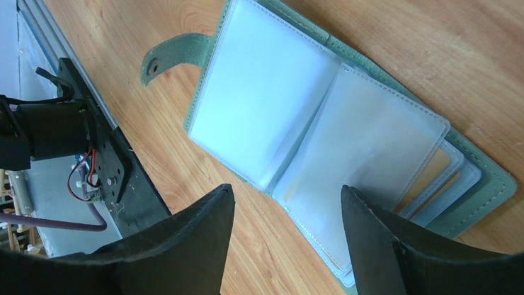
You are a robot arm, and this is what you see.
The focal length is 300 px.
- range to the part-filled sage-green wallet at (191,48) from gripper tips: 96 mm
